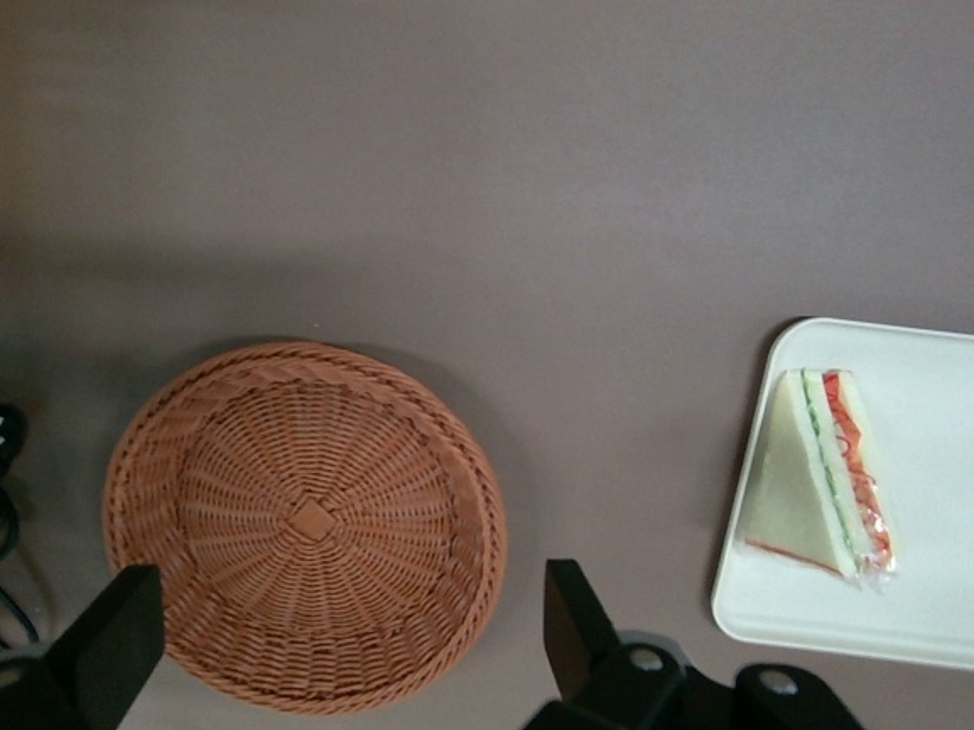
Operator: Where, right or left, would the round reddish-brown wicker basket located at column 316, row 511 be in a top-bottom flipped copy of the picture? Answer in JSON.
Robot: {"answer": "left"}
Operator: Does hugging the right side of the frame give less or more clearance from the sandwich than hugging the left side? Answer in JSON.
Robot: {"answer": "less"}
Operator: Would you be wrong to say the sandwich is in neither the centre nor the left of the picture? Answer in JSON.
Robot: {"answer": "no"}
